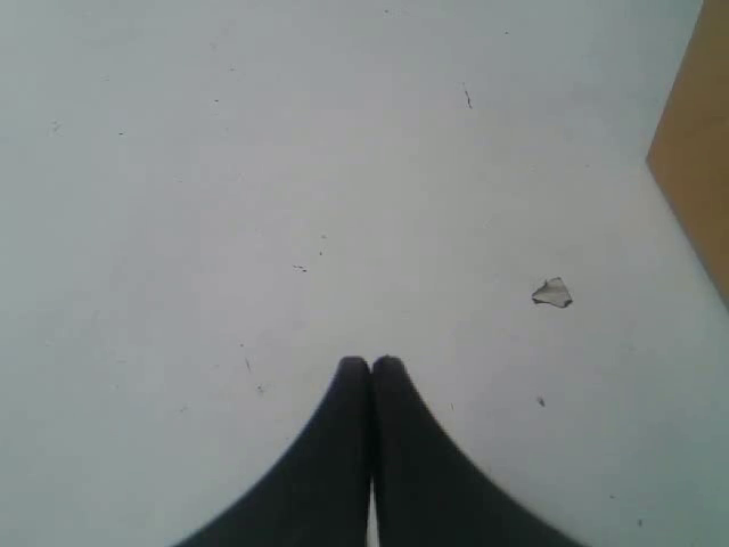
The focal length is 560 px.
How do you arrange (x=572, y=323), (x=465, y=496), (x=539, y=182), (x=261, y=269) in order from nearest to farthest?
1. (x=465, y=496)
2. (x=572, y=323)
3. (x=261, y=269)
4. (x=539, y=182)

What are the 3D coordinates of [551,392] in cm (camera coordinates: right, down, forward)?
(8.9, 6.8, 26.6)

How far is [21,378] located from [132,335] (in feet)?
0.17

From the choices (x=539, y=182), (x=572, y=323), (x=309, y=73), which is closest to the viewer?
(x=572, y=323)

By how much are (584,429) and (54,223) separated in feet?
1.09

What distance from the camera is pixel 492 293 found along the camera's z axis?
31.3cm

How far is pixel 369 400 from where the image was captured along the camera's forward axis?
0.10 meters

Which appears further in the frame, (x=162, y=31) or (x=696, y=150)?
(x=162, y=31)

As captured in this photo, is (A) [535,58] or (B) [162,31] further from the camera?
(B) [162,31]

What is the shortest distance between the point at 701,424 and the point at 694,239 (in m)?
0.12

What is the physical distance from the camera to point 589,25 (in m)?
0.58

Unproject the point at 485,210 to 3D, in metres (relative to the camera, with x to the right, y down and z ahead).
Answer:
(0.080, -0.025, 0.366)

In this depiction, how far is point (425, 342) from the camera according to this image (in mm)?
289

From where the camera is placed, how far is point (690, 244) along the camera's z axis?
33.5 centimetres

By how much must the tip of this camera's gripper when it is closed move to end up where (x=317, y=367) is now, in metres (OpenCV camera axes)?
(-0.024, 0.027, 0.158)

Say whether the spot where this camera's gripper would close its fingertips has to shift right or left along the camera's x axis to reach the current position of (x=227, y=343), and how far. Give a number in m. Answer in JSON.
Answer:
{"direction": "left", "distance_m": 0.072}

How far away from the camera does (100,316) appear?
1.001 feet

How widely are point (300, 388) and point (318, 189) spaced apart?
15.8 cm

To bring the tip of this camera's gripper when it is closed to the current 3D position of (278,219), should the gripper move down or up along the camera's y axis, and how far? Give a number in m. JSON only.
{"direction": "up", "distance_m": 0.051}

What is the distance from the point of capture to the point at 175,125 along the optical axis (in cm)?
45.2

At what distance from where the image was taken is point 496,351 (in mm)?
284

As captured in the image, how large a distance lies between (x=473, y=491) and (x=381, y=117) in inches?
16.06

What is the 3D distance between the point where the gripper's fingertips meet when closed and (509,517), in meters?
0.06

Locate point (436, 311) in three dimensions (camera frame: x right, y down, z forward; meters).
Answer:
(0.040, 0.034, 0.304)

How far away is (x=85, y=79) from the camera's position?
514mm

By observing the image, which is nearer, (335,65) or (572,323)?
(572,323)

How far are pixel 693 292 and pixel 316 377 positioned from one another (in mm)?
210
